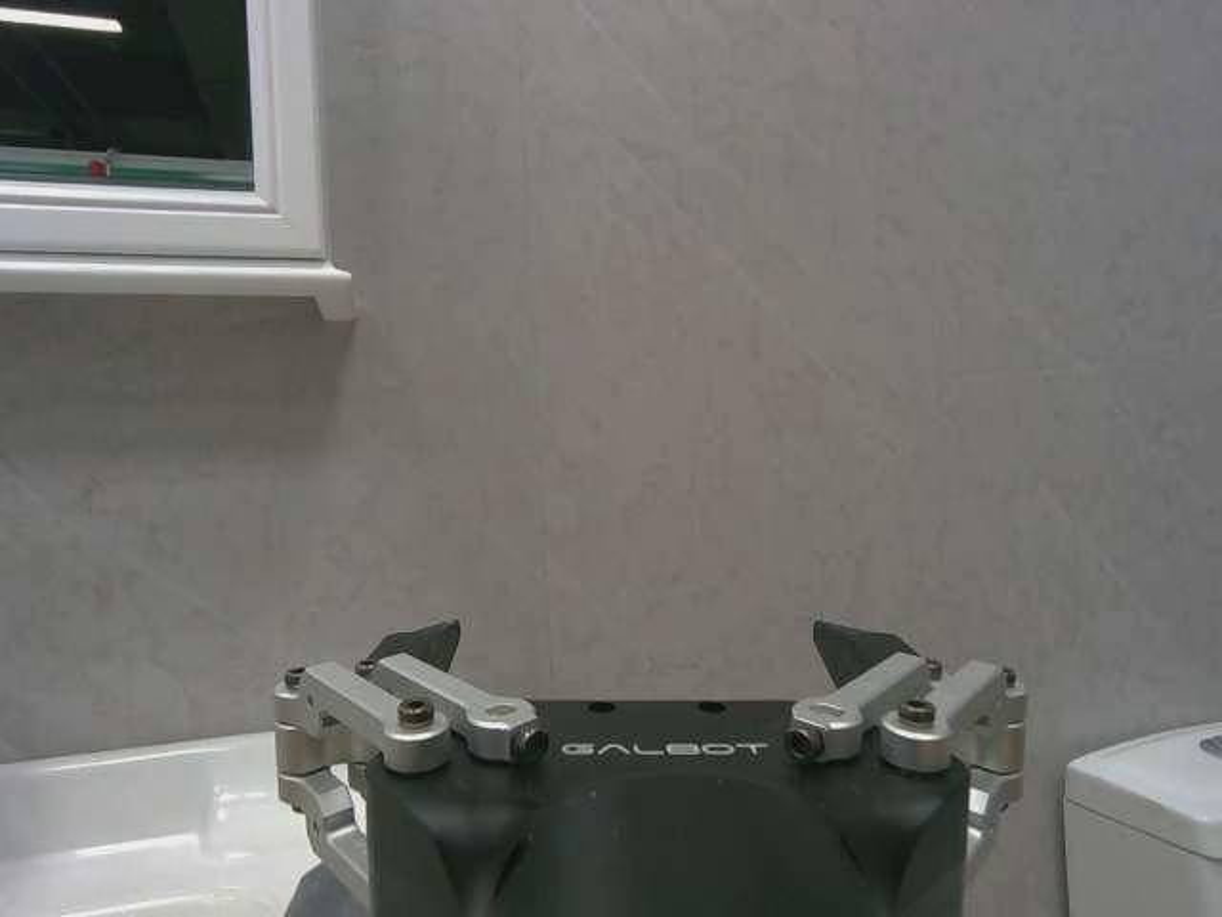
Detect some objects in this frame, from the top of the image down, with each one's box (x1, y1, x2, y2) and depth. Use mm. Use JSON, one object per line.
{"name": "white framed window", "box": [0, 0, 351, 317], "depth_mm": 581}
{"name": "white toilet tank", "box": [1064, 724, 1222, 917], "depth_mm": 774}
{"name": "white ceramic sink", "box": [0, 734, 317, 917], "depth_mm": 603}

